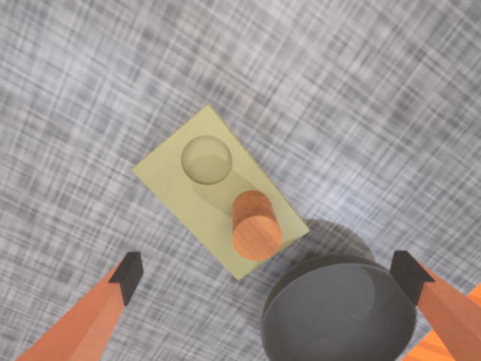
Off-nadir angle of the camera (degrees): 18 deg
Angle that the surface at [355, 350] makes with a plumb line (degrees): 32 deg
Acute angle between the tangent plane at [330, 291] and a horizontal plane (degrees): 0 deg
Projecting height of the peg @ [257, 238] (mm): 41mm
